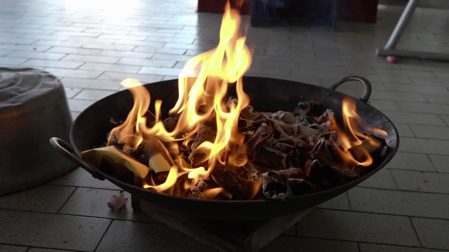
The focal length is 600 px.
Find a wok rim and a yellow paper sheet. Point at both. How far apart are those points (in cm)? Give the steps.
Wok rim: at (246, 202), depth ≈ 93.3 cm
Yellow paper sheet: at (118, 157), depth ≈ 104.5 cm
Difference across the image ≈ 22.9 cm
Depth difference = 104.5 - 93.3 = 11.2 cm
Straight-line distance = sqrt(difference across the image^2 + depth difference^2) = sqrt(22.9^2 + 11.2^2) = 25.5 cm
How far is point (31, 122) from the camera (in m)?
1.275
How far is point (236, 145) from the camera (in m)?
1.119
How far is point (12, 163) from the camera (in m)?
1.276
